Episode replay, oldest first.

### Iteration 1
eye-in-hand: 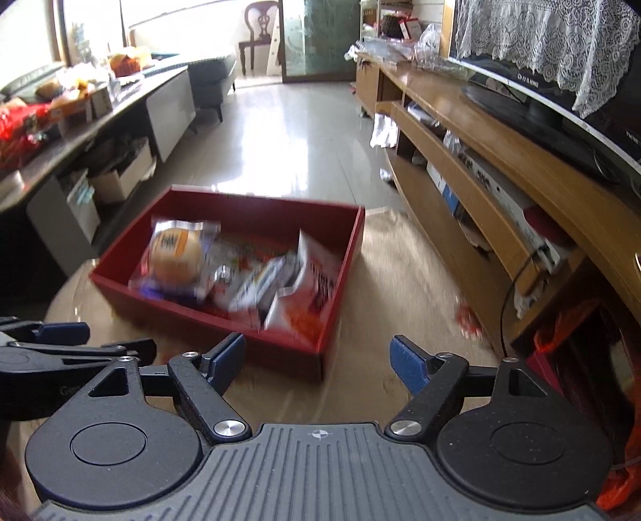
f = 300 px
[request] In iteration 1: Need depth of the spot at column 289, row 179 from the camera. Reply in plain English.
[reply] The distance between the camera and the spot at column 289, row 179 comes out to 102.8 centimetres.
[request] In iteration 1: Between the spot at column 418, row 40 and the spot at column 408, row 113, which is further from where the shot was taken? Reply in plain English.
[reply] Seen from the camera, of the spot at column 408, row 113 and the spot at column 418, row 40 the further one is the spot at column 418, row 40.

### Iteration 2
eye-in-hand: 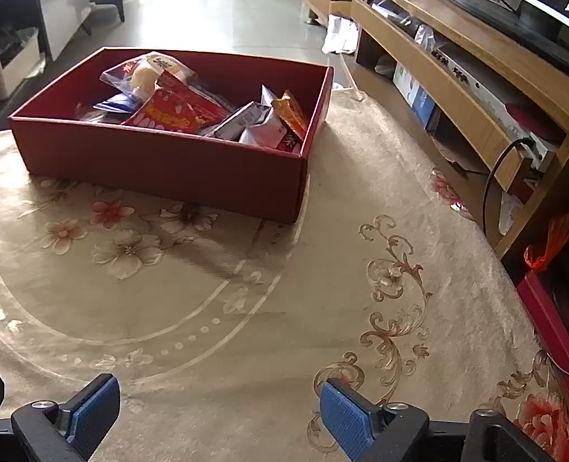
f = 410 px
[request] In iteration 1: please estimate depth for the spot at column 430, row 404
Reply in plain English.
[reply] The z-distance from the camera to the spot at column 430, row 404 is 6.5 centimetres.
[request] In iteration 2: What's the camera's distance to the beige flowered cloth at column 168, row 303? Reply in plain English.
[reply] Looking through the camera, the beige flowered cloth at column 168, row 303 is about 27.9 centimetres away.
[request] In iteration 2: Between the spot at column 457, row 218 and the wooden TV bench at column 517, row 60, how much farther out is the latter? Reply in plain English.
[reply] Along the viewing axis, the wooden TV bench at column 517, row 60 lies beyond the spot at column 457, row 218 by 9.9 centimetres.
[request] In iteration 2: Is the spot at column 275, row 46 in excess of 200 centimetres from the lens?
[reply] No.
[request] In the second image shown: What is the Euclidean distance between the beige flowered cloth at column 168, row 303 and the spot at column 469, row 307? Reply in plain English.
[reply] From the beige flowered cloth at column 168, row 303 to the spot at column 469, row 307 it is 23.6 centimetres.
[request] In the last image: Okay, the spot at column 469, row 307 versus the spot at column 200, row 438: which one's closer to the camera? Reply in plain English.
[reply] Measured from the camera, the closer of the spot at column 469, row 307 and the spot at column 200, row 438 is the spot at column 200, row 438.
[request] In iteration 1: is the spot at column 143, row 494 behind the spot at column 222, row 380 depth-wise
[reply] No.
